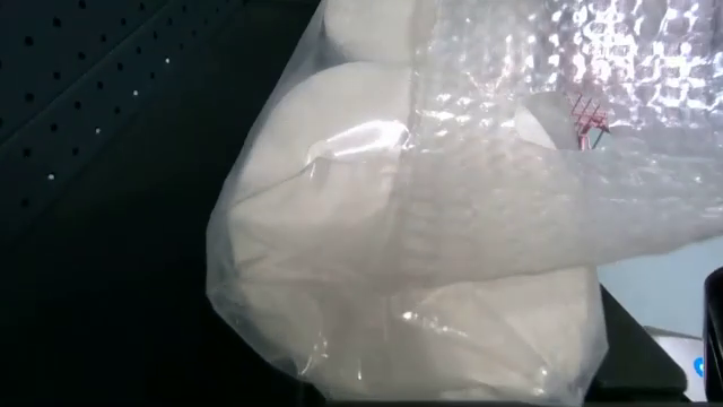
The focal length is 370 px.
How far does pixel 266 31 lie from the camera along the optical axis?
34.3cm

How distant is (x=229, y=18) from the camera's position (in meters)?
0.352
